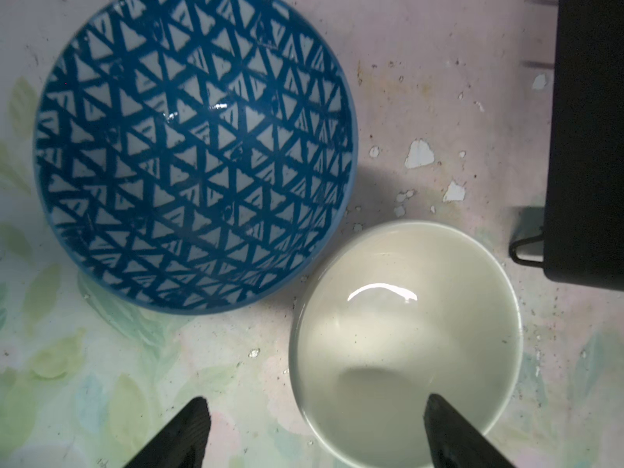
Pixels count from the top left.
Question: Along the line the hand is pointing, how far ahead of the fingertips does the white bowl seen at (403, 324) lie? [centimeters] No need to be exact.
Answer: 8 cm.

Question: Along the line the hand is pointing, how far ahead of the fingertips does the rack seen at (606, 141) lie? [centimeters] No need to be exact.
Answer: 8 cm.

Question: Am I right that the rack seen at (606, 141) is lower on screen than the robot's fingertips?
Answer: No.

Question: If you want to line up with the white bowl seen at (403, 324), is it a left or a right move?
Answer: Right.

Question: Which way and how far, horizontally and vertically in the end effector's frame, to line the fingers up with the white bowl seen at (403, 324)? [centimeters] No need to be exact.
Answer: Right by 6 cm and down by 4 cm.

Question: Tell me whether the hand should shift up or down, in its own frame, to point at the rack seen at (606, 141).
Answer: Up.

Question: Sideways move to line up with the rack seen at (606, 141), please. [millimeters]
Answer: Right by 146 mm.

